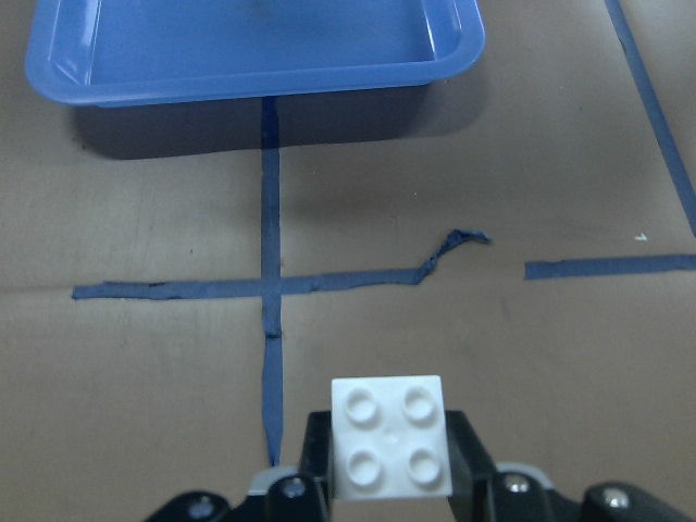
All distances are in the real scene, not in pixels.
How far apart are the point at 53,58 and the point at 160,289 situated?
0.153m

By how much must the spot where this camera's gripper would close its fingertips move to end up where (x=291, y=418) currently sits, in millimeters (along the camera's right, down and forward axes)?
(-39, 16, 77)

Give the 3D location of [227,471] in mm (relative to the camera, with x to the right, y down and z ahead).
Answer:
(-55, 95, 228)

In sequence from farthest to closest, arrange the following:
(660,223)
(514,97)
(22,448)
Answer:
(514,97)
(660,223)
(22,448)

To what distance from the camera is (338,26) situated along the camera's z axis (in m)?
0.338

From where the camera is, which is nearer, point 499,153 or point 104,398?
point 104,398

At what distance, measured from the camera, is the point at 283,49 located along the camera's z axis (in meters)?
0.329

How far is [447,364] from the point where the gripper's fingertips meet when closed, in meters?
0.095

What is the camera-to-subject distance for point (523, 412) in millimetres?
240

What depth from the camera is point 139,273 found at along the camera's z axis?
0.266 metres

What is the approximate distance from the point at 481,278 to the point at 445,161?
75mm

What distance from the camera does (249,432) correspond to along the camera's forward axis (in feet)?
0.771

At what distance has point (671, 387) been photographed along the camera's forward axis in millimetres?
245

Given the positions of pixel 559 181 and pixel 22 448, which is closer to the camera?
pixel 22 448

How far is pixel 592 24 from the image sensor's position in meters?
0.343

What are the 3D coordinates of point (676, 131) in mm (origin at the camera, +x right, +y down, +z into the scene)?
(200, -80, 308)

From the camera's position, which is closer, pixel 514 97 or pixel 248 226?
pixel 248 226

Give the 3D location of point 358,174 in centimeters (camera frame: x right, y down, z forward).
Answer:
(0.5, -5.0, 29.1)

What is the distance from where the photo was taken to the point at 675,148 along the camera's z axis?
0.302m

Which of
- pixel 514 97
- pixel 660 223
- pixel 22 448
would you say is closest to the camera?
pixel 22 448

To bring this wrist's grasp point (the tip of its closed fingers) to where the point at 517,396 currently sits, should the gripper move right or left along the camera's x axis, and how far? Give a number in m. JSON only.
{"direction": "right", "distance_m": 0.068}

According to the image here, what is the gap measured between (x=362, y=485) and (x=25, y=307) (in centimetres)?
21.3

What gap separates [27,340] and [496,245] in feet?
0.807

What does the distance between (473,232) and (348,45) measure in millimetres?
154

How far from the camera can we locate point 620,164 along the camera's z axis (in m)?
0.296

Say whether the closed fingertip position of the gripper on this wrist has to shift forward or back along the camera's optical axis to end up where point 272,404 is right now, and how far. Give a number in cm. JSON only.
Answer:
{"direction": "forward", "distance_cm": 8.0}

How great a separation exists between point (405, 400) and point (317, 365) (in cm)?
10.8
